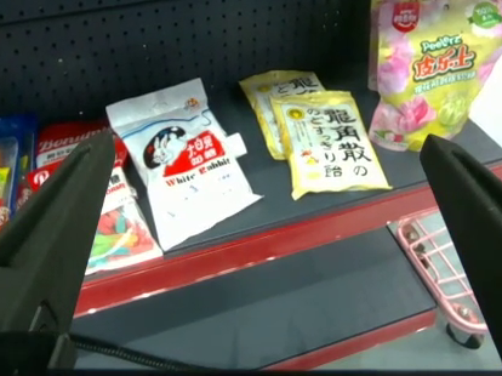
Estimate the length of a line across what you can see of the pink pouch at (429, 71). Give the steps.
Physical size ≈ 15.8 cm
Opposite edges: (374, 69), (489, 75)
Size in pixels = √((489 - 374)² + (75 - 69)²) = 115 px
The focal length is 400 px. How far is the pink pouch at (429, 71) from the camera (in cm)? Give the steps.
Distance = focal length × physical size / size in pixels = 400 × 15.8 / 115 = 55.0 cm
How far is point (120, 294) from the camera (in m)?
0.462
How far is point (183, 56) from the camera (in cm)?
61.6
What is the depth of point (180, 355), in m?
0.761
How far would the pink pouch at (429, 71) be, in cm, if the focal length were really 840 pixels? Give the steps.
Distance = focal length × physical size / size in pixels = 840 × 15.8 / 115 = 115.4 cm
